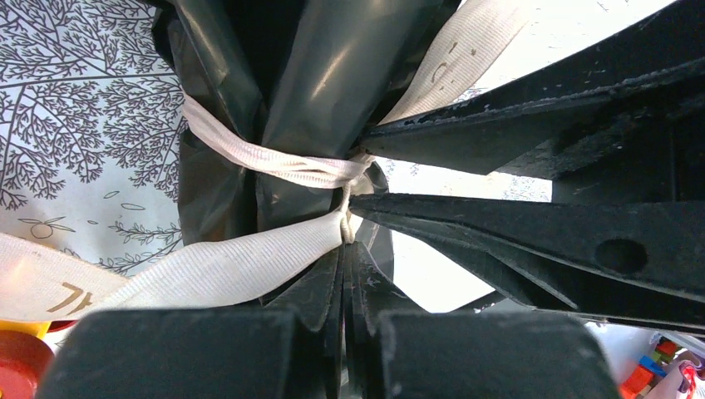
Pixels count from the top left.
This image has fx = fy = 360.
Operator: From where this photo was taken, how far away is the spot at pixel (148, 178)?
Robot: 156 mm
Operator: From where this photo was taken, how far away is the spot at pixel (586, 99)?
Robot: 86 mm
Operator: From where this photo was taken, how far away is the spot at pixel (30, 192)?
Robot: 137 mm
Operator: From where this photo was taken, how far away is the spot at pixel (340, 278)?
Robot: 97 mm
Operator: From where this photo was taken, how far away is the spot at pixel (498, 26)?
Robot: 125 mm
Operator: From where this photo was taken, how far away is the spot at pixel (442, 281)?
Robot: 290 mm
